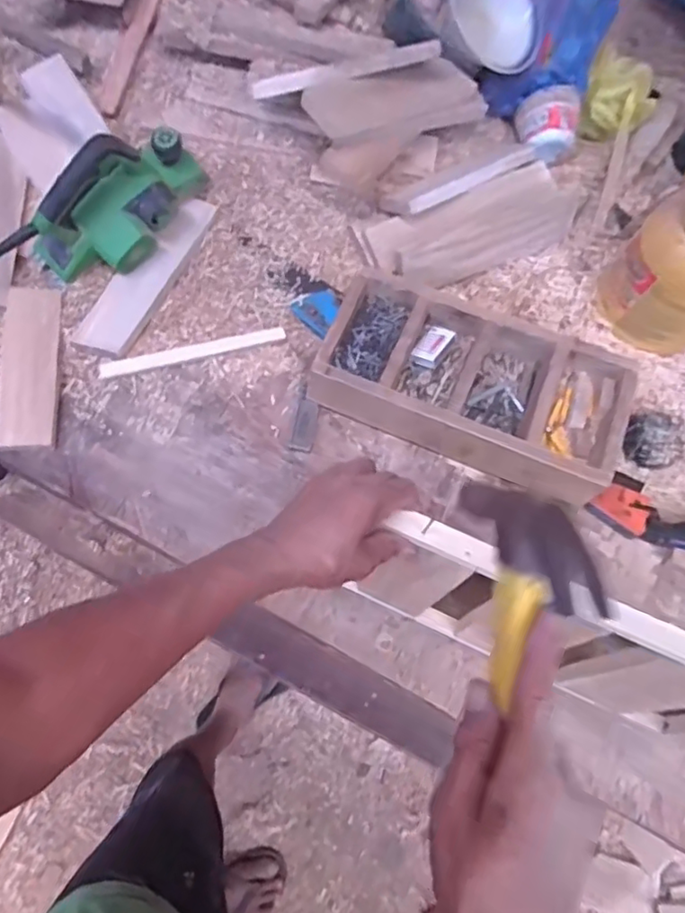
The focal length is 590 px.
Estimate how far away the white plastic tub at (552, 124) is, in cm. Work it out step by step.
Opposite edges: (550, 86), (550, 163)
Real span ≈ 11.8 cm
Apparent span = 163 − 86 = 77 px
Depth = focal length × real span ÷ apparent span = 590 × 11.8 ÷ 77 = 90.4 cm
